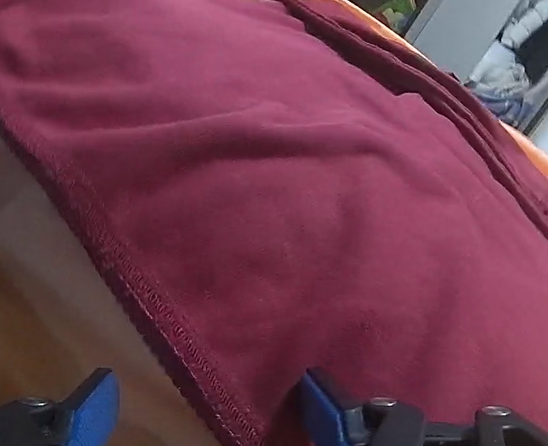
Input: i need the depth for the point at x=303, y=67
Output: Looks like 30.9 cm.
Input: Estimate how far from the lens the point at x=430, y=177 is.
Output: The camera is 24.5 cm from the point at x=430, y=177.
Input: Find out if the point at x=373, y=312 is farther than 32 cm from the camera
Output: No
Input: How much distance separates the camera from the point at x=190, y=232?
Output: The point at x=190, y=232 sits about 17.8 cm away.
